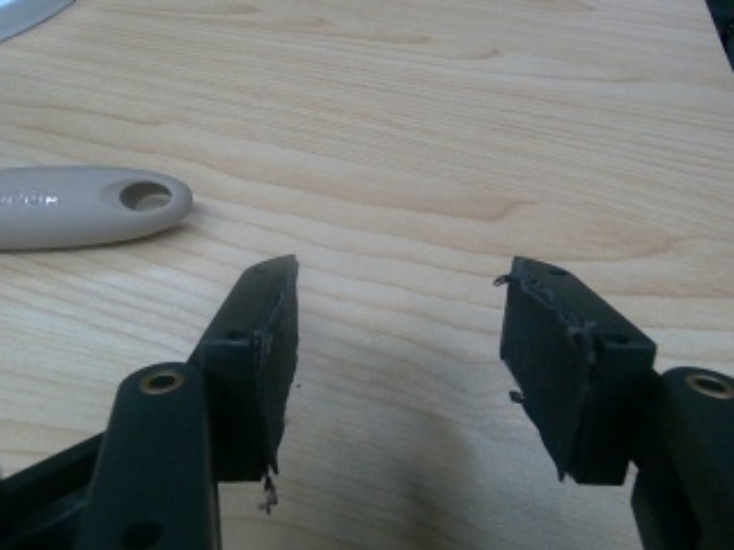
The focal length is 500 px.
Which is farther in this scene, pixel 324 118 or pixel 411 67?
pixel 411 67

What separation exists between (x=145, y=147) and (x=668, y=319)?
0.583ft

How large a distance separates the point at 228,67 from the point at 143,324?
12.6cm

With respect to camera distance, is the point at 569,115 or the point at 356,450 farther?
the point at 569,115

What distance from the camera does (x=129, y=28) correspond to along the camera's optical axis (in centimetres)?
22.2

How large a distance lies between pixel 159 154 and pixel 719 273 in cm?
18.8

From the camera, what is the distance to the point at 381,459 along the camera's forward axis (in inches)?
4.56

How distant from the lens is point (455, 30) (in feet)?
0.784

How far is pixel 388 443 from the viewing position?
11.8 cm

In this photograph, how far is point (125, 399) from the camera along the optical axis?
0.204 feet

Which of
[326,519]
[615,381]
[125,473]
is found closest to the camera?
[125,473]

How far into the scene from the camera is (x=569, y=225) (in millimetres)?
166

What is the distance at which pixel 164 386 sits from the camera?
6.6 cm

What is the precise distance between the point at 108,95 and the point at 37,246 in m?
0.082

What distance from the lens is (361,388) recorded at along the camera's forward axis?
0.126 meters

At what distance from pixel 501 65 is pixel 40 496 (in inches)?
8.90

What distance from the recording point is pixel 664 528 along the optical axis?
0.065 metres

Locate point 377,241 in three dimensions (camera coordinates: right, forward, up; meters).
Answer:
(0.003, 0.155, 0.010)

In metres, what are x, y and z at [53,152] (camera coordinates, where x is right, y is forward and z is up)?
(-0.109, 0.170, 0.043)

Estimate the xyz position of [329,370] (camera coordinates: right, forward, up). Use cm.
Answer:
(-1.0, 12.8, -2.5)

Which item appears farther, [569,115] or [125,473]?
[569,115]

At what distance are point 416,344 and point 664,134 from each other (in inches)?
5.70

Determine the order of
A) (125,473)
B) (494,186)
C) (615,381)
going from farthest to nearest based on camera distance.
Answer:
(494,186)
(615,381)
(125,473)
